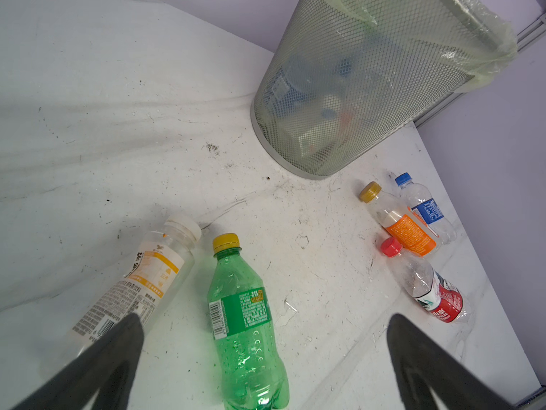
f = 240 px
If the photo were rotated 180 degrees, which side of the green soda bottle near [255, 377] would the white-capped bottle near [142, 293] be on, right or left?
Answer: right
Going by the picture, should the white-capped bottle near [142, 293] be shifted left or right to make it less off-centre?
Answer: right
